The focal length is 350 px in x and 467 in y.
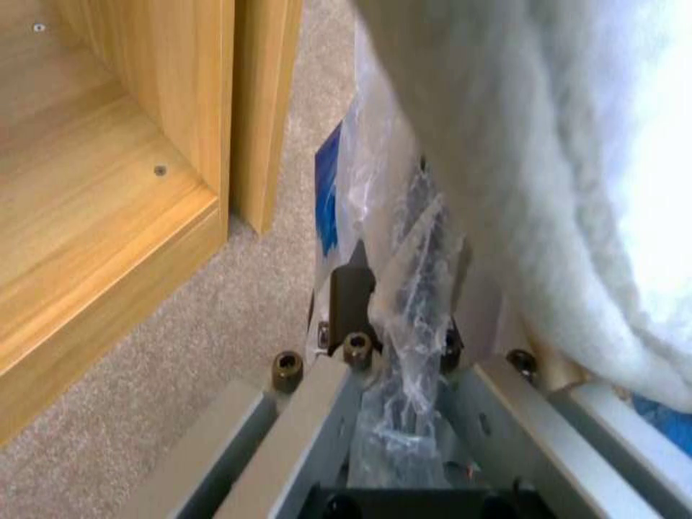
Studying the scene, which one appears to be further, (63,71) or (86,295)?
(63,71)

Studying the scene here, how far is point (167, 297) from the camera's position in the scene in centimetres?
47.3

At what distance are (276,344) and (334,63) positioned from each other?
2.203 ft

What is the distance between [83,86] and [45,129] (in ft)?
0.236

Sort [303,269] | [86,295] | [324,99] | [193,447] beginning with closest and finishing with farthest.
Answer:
[193,447] < [86,295] < [303,269] < [324,99]

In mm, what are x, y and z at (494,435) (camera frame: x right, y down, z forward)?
(36, 31, 84)

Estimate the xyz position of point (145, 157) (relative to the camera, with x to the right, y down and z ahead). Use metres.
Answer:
(-0.256, -0.101, 0.449)

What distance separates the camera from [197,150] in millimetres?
442

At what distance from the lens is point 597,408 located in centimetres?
7.8

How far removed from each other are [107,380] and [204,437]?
0.430 meters

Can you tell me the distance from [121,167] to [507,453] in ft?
1.601

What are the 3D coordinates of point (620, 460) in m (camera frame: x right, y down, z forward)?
(0.057, 0.031, 0.071)

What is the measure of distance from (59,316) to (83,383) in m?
0.092

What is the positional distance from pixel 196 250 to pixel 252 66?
196mm

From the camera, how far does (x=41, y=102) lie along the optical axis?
440mm

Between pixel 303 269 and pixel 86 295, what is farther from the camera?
pixel 303 269

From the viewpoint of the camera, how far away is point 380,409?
0.319 ft

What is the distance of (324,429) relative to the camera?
75 millimetres

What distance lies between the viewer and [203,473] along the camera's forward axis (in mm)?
65

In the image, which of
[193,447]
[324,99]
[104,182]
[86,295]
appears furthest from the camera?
[324,99]

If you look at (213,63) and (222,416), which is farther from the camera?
(213,63)

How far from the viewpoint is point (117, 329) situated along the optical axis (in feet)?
1.369

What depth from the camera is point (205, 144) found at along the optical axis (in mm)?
429
